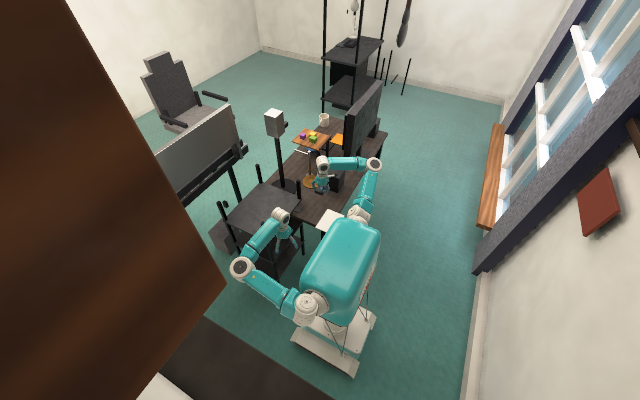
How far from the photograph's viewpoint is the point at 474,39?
392.8cm

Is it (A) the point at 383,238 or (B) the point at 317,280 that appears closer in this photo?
(B) the point at 317,280

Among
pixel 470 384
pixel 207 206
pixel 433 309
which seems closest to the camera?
pixel 470 384

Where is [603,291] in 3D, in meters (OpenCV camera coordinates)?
(1.139, 0.368, 1.078)

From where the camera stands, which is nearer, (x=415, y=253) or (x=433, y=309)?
(x=433, y=309)

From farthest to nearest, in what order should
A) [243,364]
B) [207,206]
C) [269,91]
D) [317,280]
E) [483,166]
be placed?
1. [269,91]
2. [483,166]
3. [207,206]
4. [317,280]
5. [243,364]

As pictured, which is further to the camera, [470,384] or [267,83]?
[267,83]

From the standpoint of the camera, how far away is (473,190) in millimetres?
3034

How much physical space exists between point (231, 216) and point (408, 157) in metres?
2.45

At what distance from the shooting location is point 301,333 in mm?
1901

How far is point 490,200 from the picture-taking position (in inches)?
97.56

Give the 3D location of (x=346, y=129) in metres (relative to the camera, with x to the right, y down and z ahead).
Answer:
(0.173, -0.461, 1.755)

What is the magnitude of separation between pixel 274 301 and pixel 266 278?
0.10 metres

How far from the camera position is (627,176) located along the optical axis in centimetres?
119.2

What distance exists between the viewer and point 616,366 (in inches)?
35.72

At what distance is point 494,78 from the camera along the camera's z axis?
4.13 meters

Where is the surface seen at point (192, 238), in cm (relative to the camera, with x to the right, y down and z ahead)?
(-4.8, 1.4, 10.0)

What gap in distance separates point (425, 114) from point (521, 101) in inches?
51.18

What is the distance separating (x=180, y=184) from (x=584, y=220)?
2.08 meters

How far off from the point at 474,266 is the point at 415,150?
1.69m

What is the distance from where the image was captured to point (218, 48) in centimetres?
477.9

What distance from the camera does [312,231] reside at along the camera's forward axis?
264.0 cm

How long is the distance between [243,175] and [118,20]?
251.1cm
